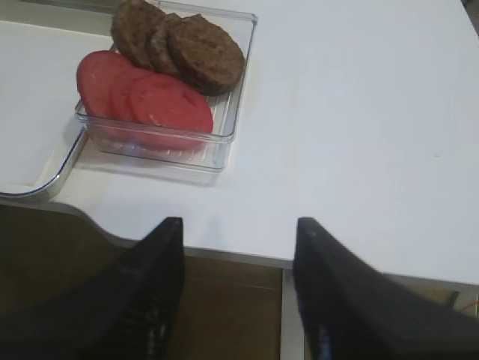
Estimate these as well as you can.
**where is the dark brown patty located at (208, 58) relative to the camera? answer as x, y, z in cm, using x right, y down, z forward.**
(-3.4, -11.3, 37.7)

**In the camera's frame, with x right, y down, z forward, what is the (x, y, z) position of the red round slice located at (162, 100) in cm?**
(-7.3, -6.2, 33.7)

